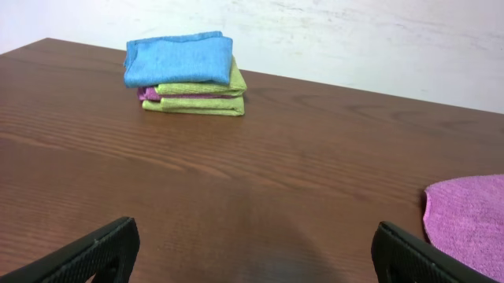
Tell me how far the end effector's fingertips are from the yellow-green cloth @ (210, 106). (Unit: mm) I'd put it at 352 millimetres.
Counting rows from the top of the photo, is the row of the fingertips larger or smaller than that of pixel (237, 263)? The row number is smaller for the fingertips.
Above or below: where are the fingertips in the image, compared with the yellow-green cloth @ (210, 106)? The fingertips appear below the yellow-green cloth @ (210, 106) in the image.
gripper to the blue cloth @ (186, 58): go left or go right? The blue cloth @ (186, 58)? left.
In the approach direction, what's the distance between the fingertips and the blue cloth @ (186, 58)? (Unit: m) 0.35 metres ahead.
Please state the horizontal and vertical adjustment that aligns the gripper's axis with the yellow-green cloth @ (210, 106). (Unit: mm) Go 72 millimetres left and 62 millimetres down.
